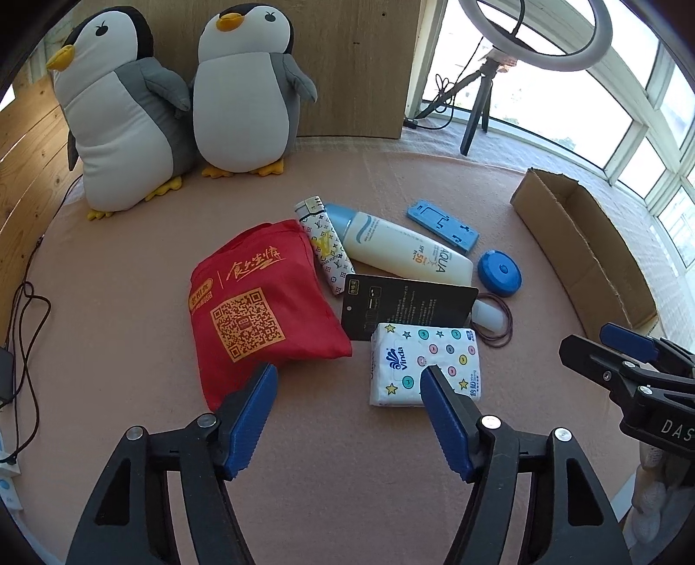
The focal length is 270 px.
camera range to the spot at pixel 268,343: 14.2 cm.
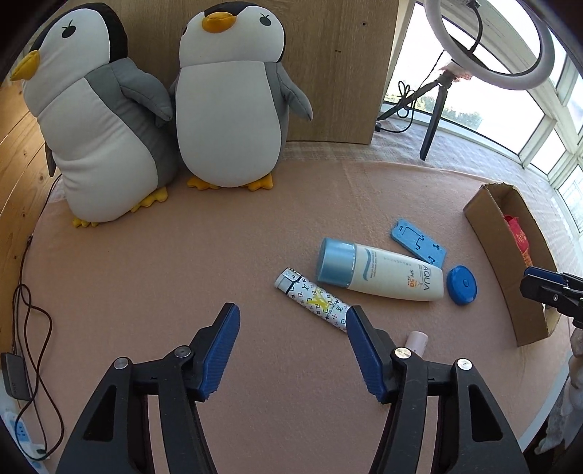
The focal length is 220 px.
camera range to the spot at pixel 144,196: 22.0 cm.
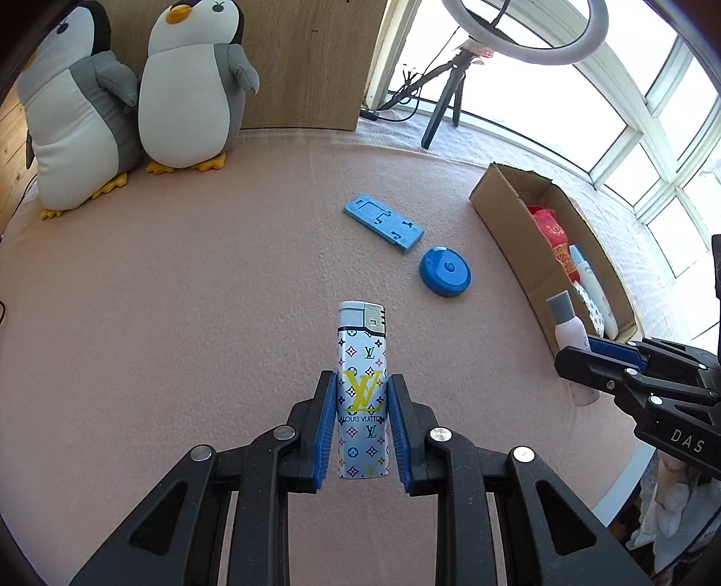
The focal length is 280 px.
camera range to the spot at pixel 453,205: 31.2 cm.
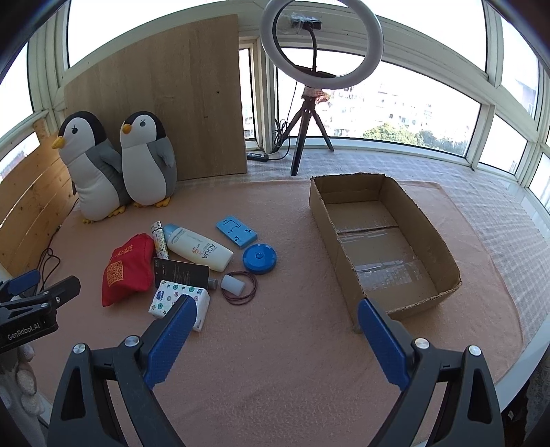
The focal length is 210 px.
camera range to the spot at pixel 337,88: 34.8 cm.
